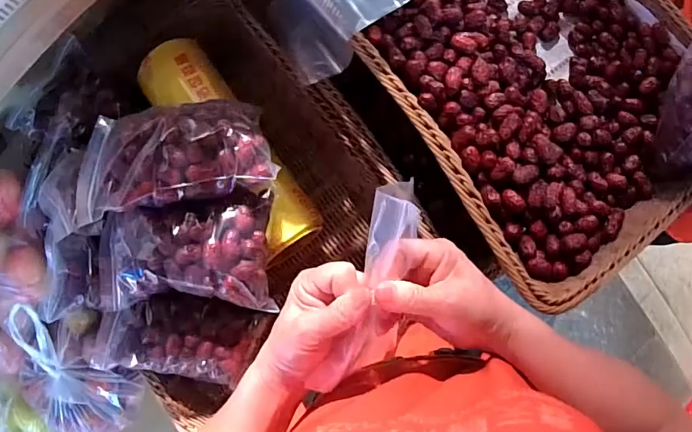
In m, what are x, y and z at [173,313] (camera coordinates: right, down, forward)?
(-0.190, 0.107, 0.501)

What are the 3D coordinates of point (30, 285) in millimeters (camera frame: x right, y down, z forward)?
(-399, 87, 511)

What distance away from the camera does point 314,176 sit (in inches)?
24.71

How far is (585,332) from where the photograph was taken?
1.214 meters

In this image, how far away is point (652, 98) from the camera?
0.492 meters

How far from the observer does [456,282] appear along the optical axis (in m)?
0.329

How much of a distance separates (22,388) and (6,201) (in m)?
0.251

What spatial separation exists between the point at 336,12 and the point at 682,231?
0.630m

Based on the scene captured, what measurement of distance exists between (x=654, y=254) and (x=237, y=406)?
1306mm

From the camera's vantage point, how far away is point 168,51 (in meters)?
0.546

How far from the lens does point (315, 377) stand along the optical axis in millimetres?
332

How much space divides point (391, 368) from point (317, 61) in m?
0.371

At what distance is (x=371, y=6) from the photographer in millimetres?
501

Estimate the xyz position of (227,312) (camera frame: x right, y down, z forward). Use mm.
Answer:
(-134, 108, 524)

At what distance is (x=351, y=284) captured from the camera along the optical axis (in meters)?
0.322

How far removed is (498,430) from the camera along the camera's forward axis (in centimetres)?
25.0
